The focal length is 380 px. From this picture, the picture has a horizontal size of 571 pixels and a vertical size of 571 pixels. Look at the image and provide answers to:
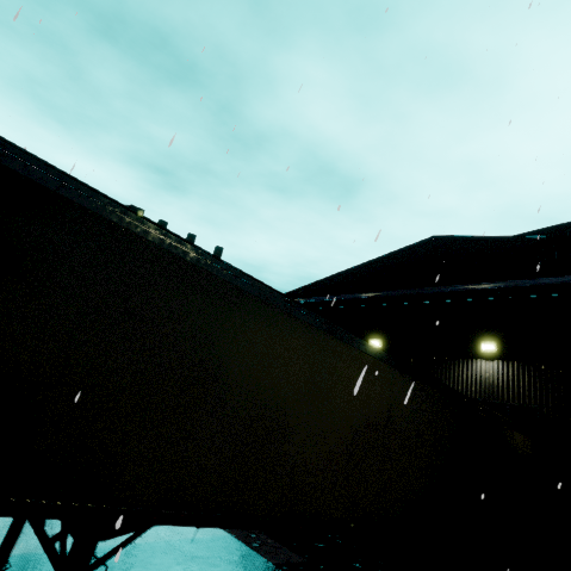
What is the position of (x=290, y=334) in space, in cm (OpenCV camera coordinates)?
(9, 69, 563)

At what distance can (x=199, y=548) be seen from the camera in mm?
7021

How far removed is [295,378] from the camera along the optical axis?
18.5ft

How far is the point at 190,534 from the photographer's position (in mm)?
7583

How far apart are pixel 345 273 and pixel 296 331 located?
14.8 meters

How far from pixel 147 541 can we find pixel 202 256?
516 centimetres

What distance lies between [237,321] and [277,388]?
1.11m

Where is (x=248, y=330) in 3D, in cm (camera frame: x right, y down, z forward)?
(-47, 58, 518)

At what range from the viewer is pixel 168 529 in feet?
25.1

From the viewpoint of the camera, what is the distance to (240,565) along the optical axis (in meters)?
6.63

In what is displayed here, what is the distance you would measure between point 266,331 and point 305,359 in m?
0.84

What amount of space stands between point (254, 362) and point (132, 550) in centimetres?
386

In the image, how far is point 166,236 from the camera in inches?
180

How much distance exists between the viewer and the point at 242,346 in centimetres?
510

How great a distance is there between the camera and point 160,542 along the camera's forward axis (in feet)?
23.0

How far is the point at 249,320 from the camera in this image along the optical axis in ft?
17.1

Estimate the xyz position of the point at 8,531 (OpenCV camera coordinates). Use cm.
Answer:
(-349, 310, 556)
